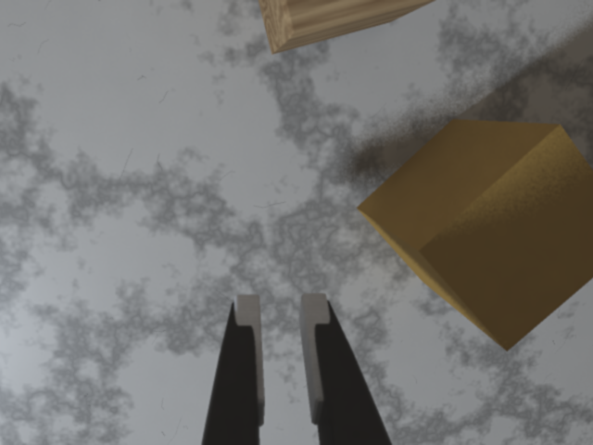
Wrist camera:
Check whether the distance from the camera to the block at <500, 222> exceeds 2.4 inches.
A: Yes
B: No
A
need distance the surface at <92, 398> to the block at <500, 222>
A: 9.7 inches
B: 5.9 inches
B
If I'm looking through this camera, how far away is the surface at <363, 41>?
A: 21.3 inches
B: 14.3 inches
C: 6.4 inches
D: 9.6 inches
C
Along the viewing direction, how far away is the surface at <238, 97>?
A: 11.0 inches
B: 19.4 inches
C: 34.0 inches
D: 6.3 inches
D
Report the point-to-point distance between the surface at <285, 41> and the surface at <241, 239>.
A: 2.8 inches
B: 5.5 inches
A
